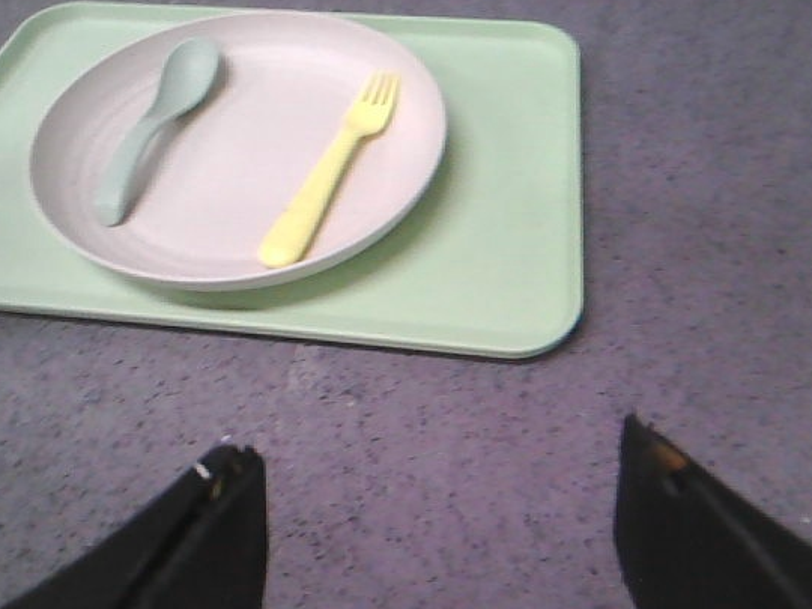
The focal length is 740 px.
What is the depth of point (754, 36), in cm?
48.6
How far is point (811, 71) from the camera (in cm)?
46.0
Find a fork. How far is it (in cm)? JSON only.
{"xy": [286, 241], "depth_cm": 37.1}
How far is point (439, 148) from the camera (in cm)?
38.7
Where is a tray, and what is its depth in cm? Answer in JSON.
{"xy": [477, 277], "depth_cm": 36.6}
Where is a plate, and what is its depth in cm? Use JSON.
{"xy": [223, 172], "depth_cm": 42.1}
